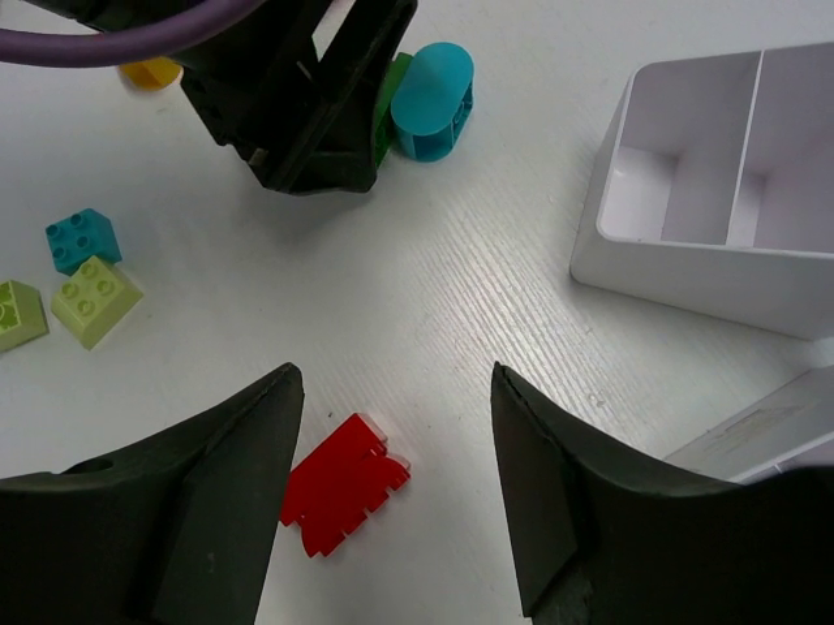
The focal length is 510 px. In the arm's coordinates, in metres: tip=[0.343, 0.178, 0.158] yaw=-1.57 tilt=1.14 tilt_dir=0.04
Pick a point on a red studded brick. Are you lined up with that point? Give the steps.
Red studded brick: pixel (342, 485)
Spot straight below the gripper: (425, 412)
Error right in the image ≈ -0.039 m
Error up in the image ≈ -0.038 m
Image right, in the arm's axes = (cos(yaw), sin(yaw)) = (cos(-1.57), sin(-1.57)) = (0.001, -1.000)
Image up, in the arm's axes = (-sin(yaw), cos(yaw)) = (1.000, 0.001)
Move = error right × image right + error up × image up = -0.039 × (0.001, -1.000) + (-0.038) × (1.000, 0.001) = (-0.038, 0.039) m
Target = tip + move = (0.343, 0.178) + (-0.038, 0.039) = (0.305, 0.217) m
Distance to move = √((-0.038)² + 0.039²) = 0.054 m
Lined up (within 0.02 m)? 0.054 ≥ 0.02, so no
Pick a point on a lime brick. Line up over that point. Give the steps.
Lime brick: pixel (95, 297)
Spot straight below the gripper: (425, 412)
Error right in the image ≈ -0.197 m
Error up in the image ≈ 0.065 m
Image right, in the arm's axes = (cos(yaw), sin(yaw)) = (cos(-1.57), sin(-1.57)) = (0.001, -1.000)
Image up, in the arm's axes = (-sin(yaw), cos(yaw)) = (1.000, 0.001)
Move = error right × image right + error up × image up = -0.197 × (0.001, -1.000) + 0.065 × (1.000, 0.001) = (0.065, 0.197) m
Target = tip + move = (0.343, 0.178) + (0.065, 0.197) = (0.408, 0.375) m
Distance to move = √(0.065² + 0.197²) = 0.207 m
Already lined up (within 0.02 m)? 0.207 ≥ 0.02, so no
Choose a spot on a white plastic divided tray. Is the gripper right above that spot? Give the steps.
White plastic divided tray: pixel (704, 274)
Spot straight below the gripper: (425, 412)
Error right in the image ≈ 0.130 m
Error up in the image ≈ 0.057 m
Image right, in the arm's axes = (cos(yaw), sin(yaw)) = (cos(-1.57), sin(-1.57)) = (0.001, -1.000)
Image up, in the arm's axes = (-sin(yaw), cos(yaw)) = (1.000, 0.001)
Move = error right × image right + error up × image up = 0.130 × (0.001, -1.000) + 0.057 × (1.000, 0.001) = (0.057, -0.130) m
Target = tip + move = (0.343, 0.178) + (0.057, -0.130) = (0.400, 0.048) m
Distance to move = √(0.057² + (-0.130)²) = 0.142 m
Lined up (within 0.02 m)? 0.142 ≥ 0.02, so no
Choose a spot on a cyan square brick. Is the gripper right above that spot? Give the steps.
Cyan square brick: pixel (81, 238)
Spot straight below the gripper: (425, 412)
Error right in the image ≈ -0.211 m
Error up in the image ≈ 0.103 m
Image right, in the arm's axes = (cos(yaw), sin(yaw)) = (cos(-1.57), sin(-1.57)) = (0.001, -1.000)
Image up, in the arm's axes = (-sin(yaw), cos(yaw)) = (1.000, 0.001)
Move = error right × image right + error up × image up = -0.211 × (0.001, -1.000) + 0.103 × (1.000, 0.001) = (0.103, 0.211) m
Target = tip + move = (0.343, 0.178) + (0.103, 0.211) = (0.446, 0.389) m
Distance to move = √(0.103² + 0.211²) = 0.235 m
Lined up (within 0.02 m)? 0.235 ≥ 0.02, so no
